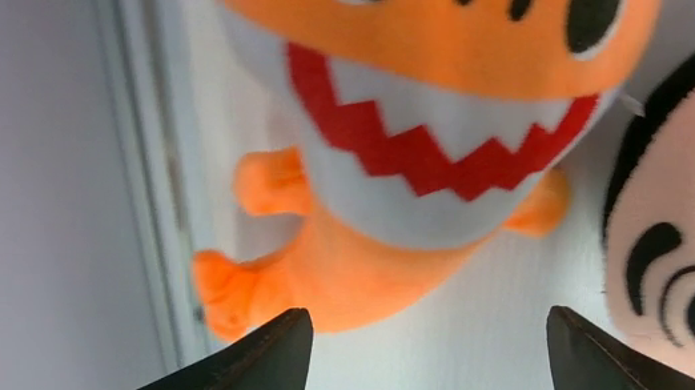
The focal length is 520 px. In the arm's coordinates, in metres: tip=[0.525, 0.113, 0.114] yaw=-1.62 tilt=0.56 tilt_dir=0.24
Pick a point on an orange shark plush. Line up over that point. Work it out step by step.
Orange shark plush: pixel (438, 63)
Where the gripper would land: (441, 286)
Error right in the image ≈ 0.007 m
Error up in the image ≈ 0.069 m
Image right, in the arm's axes = (cos(yaw), sin(yaw)) = (cos(-1.62), sin(-1.62)) = (-0.049, -0.999)
Image up, in the arm's axes = (-sin(yaw), cos(yaw)) = (0.999, -0.049)
Move = error right × image right + error up × image up = 0.007 × (-0.049, -0.999) + 0.069 × (0.999, -0.049) = (0.069, -0.010) m
New position = tip + move = (0.525, 0.113) + (0.069, -0.010) = (0.594, 0.103) m
Length of the move = √(0.069² + (-0.010)²) = 0.070 m
Lined up already (within 0.02 m)? 0.070 ≥ 0.02, so no
